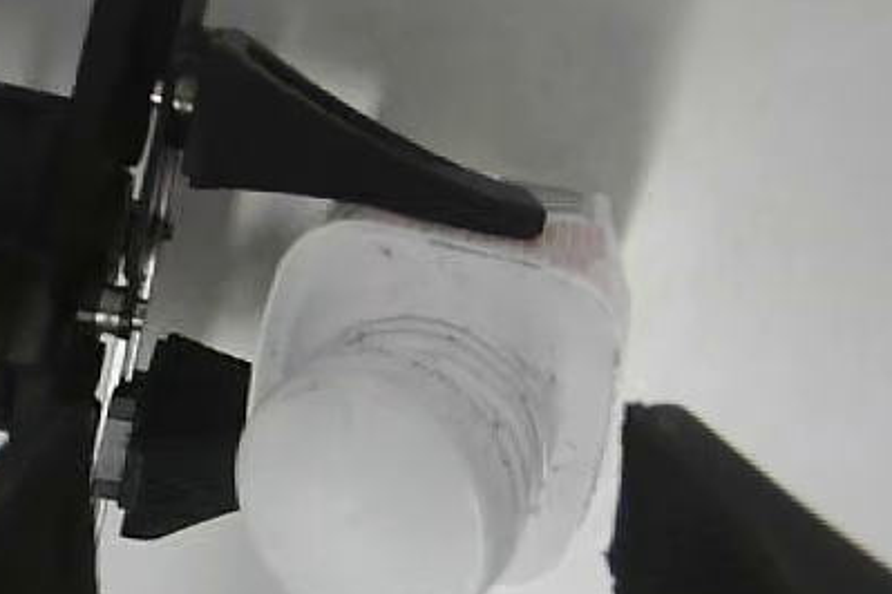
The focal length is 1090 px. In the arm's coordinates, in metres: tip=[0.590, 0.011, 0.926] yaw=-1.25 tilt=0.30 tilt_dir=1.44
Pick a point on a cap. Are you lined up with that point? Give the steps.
Cap: pixel (376, 490)
Spot straight below the gripper: (405, 395)
Gap right in the image: about -0.003 m
Gap up in the image: about -0.012 m
Image right, in the arm's axes = (cos(yaw), sin(yaw)) = (cos(-1.25), sin(-1.25)) = (0.315, -0.949)
Image up, in the arm's axes = (-sin(yaw), cos(yaw)) = (0.949, 0.315)
Move = gap right * image right + gap up * image up = -0.003 * (0.315, -0.949) + (-0.012) * (0.949, 0.315) = (-0.012, -0.001) m
Goal = tip + move = (0.590, 0.011) + (-0.012, -0.001) = (0.578, 0.010) m
Length of the move = sqrt((-0.012)^2 + (-0.001)^2) = 0.012 m
Lined up (within 0.02 m)? 0.012 < 0.02, so yes
